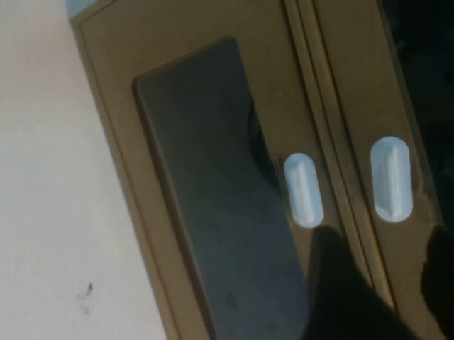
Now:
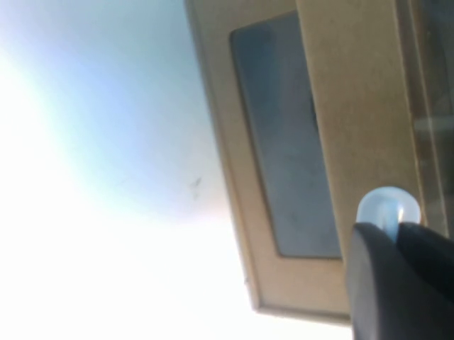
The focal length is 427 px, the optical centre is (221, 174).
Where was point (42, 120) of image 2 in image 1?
out of view
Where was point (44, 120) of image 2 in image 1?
out of view
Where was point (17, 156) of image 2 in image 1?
out of view
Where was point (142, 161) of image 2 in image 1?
out of view
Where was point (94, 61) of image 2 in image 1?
out of view
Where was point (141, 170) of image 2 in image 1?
out of view
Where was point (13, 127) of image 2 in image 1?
out of view
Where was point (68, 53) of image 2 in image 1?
out of view
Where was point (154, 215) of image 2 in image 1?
out of view
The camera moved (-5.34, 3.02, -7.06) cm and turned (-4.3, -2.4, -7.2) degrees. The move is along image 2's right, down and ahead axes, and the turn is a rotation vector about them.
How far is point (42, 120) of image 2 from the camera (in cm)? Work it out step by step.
Same point in image 1: out of view, so can't triangulate
Depth ~ 22.7 cm
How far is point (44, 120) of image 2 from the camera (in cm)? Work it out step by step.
Same point in image 1: out of view, so can't triangulate
Depth ~ 22.8 cm
